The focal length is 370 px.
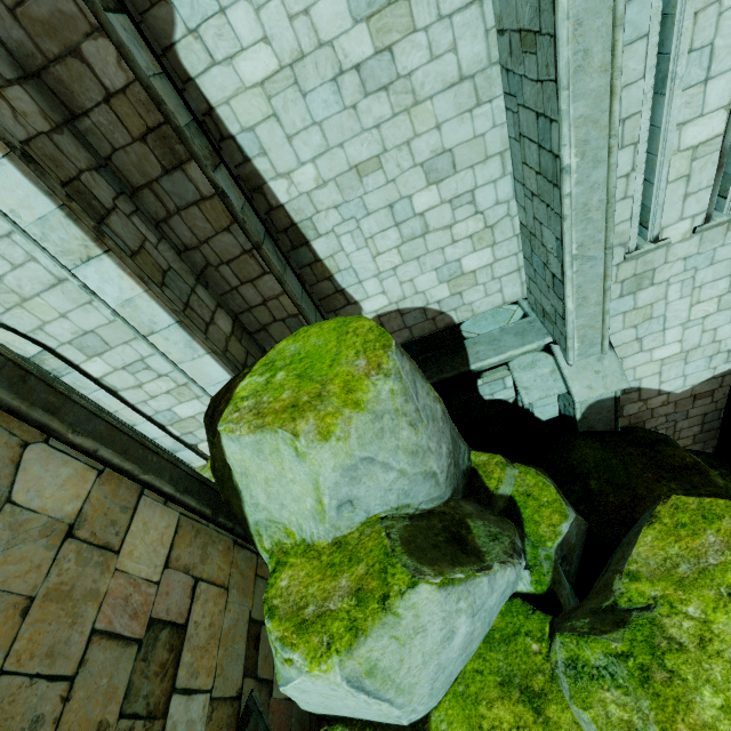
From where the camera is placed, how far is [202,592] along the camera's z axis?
323cm

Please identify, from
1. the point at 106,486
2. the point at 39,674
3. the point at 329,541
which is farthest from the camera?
the point at 329,541

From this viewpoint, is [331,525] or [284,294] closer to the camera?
[331,525]

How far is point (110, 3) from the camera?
141 inches

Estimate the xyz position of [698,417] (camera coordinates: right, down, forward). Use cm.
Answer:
(688, 107, 755)

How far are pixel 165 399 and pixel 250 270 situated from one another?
2.55 metres

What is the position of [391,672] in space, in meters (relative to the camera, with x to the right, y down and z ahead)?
(0.19, 2.33, 2.77)

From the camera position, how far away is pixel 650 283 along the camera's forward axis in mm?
5629

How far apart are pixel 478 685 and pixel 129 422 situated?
19.5 ft

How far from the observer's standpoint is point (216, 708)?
2.96m

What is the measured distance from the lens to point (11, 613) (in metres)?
2.02

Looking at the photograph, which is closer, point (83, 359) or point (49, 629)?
point (49, 629)

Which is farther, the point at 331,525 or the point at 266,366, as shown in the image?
the point at 266,366

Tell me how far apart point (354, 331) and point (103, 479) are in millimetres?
2361

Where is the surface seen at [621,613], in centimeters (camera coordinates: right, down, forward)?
(217, 210, 309)

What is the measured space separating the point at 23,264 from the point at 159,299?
156cm

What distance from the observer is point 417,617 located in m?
2.79

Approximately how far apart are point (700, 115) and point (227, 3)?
17.4 feet

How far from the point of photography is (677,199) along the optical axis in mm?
4734

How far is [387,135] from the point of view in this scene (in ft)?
15.8

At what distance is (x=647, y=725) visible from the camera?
2545 millimetres

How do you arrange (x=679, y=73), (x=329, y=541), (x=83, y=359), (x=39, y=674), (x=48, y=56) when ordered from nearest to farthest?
(x=39, y=674) → (x=329, y=541) → (x=48, y=56) → (x=679, y=73) → (x=83, y=359)

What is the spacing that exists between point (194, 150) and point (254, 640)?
5.23 meters
